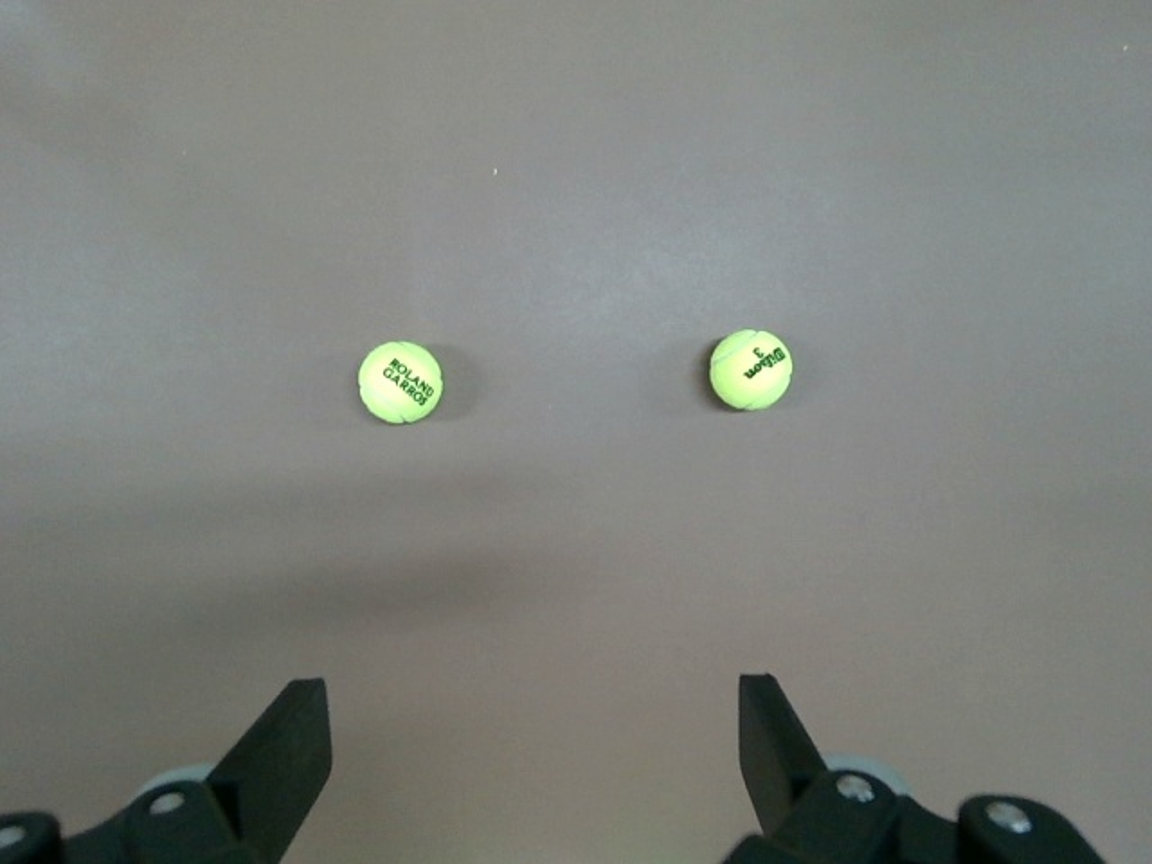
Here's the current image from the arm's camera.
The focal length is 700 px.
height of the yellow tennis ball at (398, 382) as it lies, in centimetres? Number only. 6.1
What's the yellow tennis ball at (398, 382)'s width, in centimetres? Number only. 6.6
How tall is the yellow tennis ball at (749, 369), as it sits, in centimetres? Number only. 6.1
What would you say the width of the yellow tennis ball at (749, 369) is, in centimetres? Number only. 6.6
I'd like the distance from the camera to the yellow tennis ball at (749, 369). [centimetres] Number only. 57.0
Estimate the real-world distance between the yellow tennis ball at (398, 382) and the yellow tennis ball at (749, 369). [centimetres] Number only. 28.4
